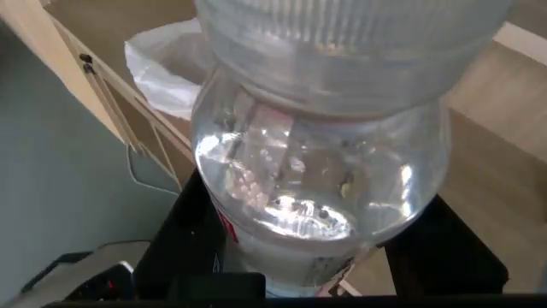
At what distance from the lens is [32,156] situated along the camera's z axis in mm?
1205

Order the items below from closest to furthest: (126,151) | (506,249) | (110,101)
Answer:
(506,249)
(110,101)
(126,151)

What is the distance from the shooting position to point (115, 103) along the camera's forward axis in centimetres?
96.0

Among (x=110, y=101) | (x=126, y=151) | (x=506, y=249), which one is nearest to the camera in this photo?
(x=506, y=249)

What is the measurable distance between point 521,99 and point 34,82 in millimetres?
1912

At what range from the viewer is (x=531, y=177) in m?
0.540

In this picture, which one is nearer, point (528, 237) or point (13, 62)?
point (528, 237)

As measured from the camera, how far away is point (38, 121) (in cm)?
129.4

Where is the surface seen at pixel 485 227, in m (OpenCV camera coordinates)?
(0.369, 0.131, 0.483)

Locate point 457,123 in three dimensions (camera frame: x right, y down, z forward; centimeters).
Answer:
(39.6, -6.1, 59.9)

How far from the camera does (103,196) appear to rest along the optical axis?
113.5cm

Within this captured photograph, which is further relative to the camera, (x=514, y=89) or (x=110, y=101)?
(x=110, y=101)

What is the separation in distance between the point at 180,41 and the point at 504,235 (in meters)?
0.742

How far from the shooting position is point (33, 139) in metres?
1.250

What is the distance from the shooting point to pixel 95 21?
69.7 centimetres

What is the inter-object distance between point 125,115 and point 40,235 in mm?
565

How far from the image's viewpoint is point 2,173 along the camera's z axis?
1.162 metres

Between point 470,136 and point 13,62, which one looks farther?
point 13,62

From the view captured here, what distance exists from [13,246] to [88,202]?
0.908 feet

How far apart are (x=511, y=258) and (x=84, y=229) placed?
4.205 feet

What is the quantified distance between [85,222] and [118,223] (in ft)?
0.423

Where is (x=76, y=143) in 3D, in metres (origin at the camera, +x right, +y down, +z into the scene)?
(-0.891, -0.040, 1.252)

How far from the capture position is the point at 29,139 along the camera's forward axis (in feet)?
4.088
